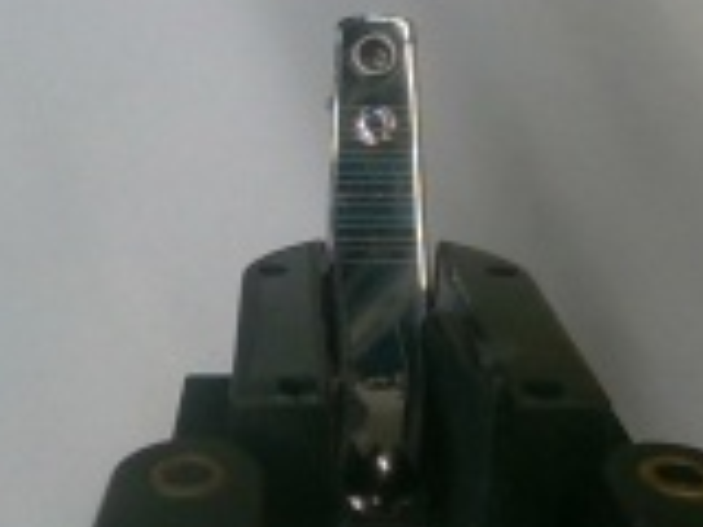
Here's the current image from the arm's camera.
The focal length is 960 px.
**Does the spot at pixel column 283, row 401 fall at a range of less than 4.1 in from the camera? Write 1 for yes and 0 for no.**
1

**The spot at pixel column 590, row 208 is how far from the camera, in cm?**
22.9 cm from the camera.

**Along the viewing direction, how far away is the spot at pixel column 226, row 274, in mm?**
It's about 223 mm away.

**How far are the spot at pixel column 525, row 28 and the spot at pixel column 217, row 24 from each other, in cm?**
Looks like 7.5 cm.

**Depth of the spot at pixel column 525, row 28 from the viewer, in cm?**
Close to 23.6 cm.

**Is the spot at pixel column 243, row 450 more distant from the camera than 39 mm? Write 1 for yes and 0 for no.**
1

